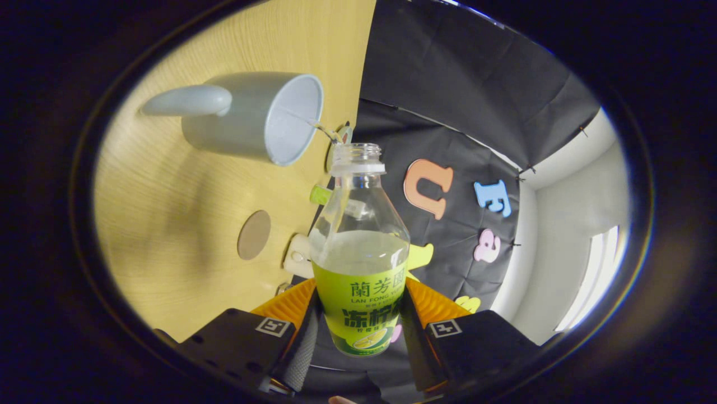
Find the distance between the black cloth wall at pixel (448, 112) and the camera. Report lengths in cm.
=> 84.5 cm.
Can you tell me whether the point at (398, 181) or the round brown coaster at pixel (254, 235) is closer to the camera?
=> The round brown coaster at pixel (254, 235).
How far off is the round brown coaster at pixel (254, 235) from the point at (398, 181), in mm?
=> 735 mm.
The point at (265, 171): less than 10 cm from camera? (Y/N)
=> N.
